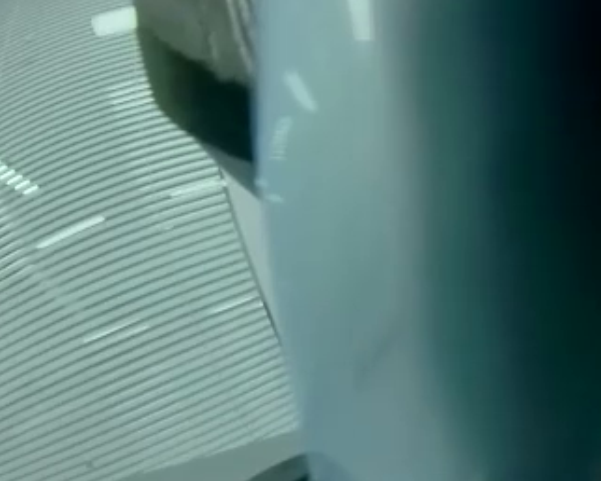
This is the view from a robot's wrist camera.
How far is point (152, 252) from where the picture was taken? Approximately 66.3 centimetres
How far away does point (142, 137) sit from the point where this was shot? Approximately 70.0 centimetres
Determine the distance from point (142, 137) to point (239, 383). Approximately 63.8 centimetres
